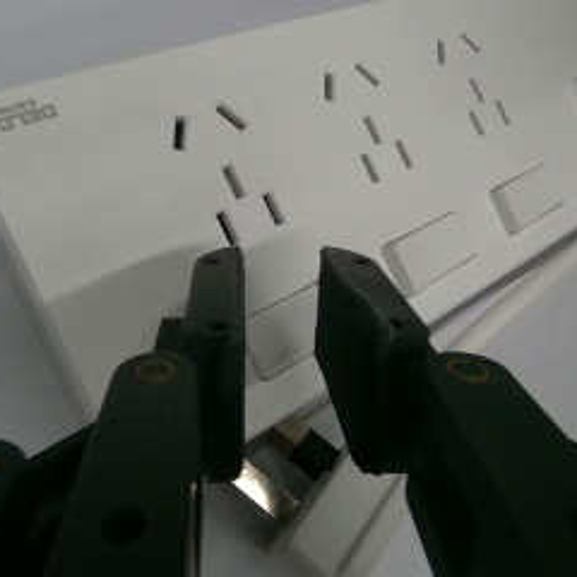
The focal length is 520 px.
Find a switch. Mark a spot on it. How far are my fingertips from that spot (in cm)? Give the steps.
Where the fingertips would meet: at (291, 298), depth ≈ 11.2 cm
Switch: at (527, 198), depth ≈ 15.7 cm
Forward = object depth - fingertip depth = 15.7 - 11.2 = 4.5 cm
Right of the fingertips ≈ 7.6 cm
Down from the fingertips ≈ -2.9 cm
Distance = √(forward² + right² + down²) = √(4.5² + 7.6² + (-2.9)²) = 9.3 cm
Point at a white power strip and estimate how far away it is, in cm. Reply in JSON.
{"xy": [409, 131], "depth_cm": 14.4}
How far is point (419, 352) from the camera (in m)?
0.073
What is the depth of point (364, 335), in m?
0.079
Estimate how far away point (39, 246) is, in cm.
10.1
